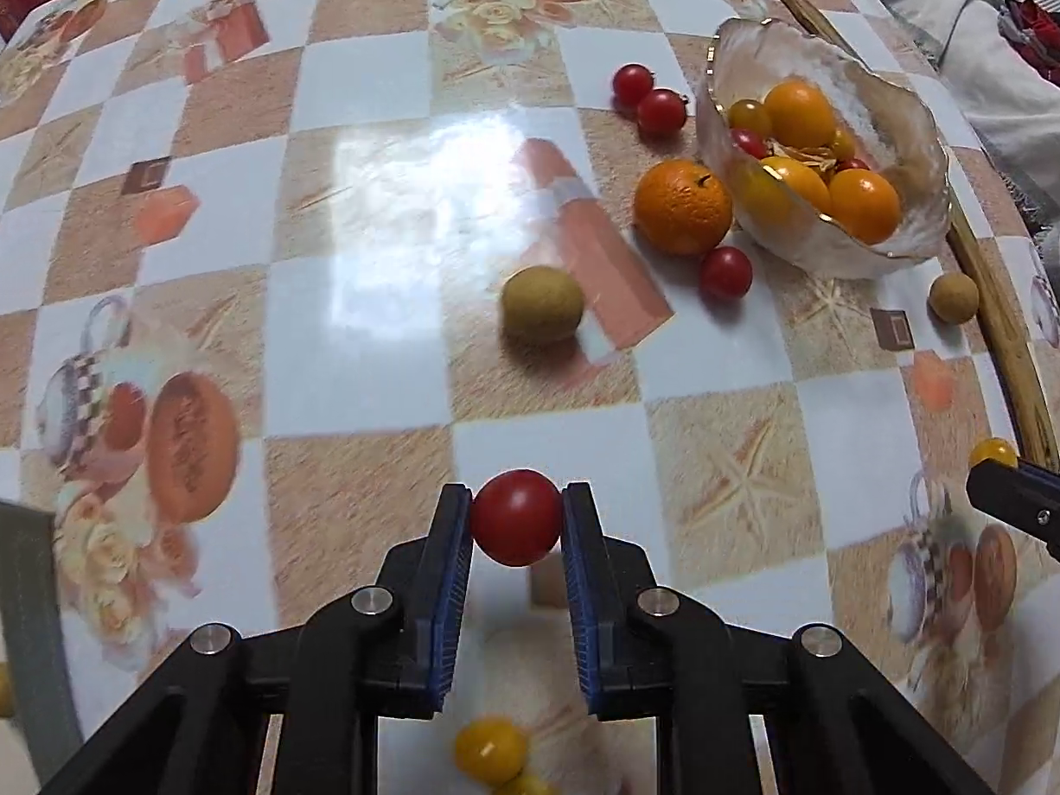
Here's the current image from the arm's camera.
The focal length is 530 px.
Vertical direction in the photo, the red cherry tomato at (514, 518) to the yellow-green fruit at (543, 300): up.
the yellow-green fruit at (543, 300) is the destination; in depth from the camera, the red cherry tomato at (514, 518) goes farther
